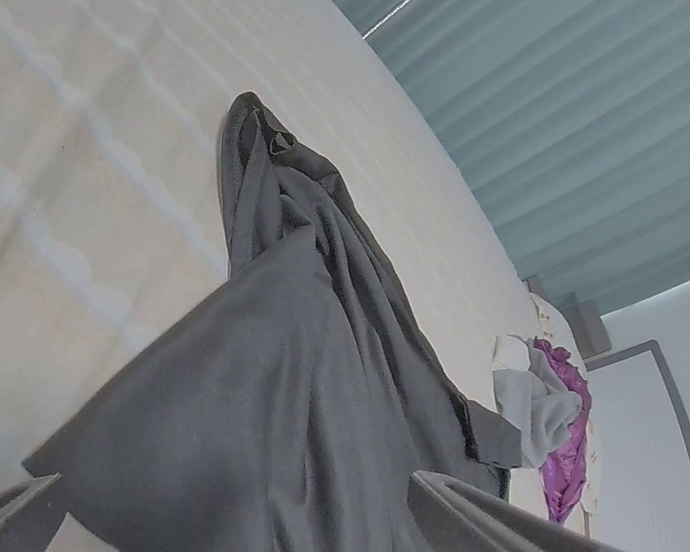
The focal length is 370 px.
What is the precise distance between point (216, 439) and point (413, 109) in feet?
3.98

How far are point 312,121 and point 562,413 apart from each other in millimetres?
587

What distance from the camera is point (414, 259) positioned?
1.656ft

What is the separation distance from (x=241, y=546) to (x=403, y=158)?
678mm

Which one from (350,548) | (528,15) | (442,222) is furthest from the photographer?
(528,15)

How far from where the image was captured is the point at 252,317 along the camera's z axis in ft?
0.67

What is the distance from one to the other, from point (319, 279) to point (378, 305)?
0.06 meters

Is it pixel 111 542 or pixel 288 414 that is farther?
pixel 288 414

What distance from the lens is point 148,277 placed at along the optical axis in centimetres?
17.5

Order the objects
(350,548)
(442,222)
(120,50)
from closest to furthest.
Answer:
1. (350,548)
2. (120,50)
3. (442,222)

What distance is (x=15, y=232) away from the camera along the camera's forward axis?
12.3 centimetres

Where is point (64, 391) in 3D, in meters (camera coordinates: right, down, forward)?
(-0.111, 0.047, 0.118)

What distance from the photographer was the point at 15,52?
0.15m

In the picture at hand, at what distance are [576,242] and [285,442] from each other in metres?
1.90

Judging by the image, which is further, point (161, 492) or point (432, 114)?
point (432, 114)

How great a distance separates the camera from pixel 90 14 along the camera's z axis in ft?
0.70

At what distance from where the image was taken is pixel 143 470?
0.406 ft

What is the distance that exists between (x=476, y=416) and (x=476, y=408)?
0.40 inches

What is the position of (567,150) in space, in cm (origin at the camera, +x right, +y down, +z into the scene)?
(94.2, -51.6, 148.8)

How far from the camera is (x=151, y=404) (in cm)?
13.8

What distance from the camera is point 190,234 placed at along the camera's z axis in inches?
8.26

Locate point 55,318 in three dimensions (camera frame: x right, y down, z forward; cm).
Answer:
(-12.1, 1.7, 12.6)

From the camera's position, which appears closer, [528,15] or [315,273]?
[315,273]
